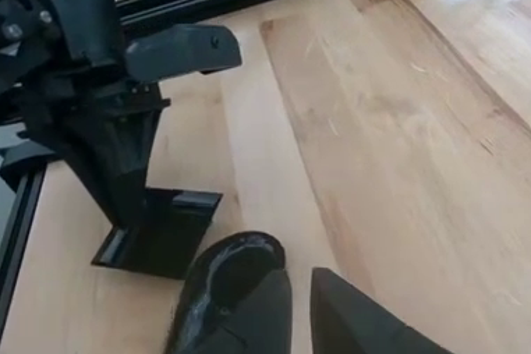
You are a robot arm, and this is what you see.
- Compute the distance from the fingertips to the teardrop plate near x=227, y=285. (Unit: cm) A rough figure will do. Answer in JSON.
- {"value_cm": 13}
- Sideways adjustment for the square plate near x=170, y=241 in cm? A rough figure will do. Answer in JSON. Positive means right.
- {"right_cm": -6}
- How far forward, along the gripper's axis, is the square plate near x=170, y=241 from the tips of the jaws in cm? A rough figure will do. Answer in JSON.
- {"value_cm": 15}
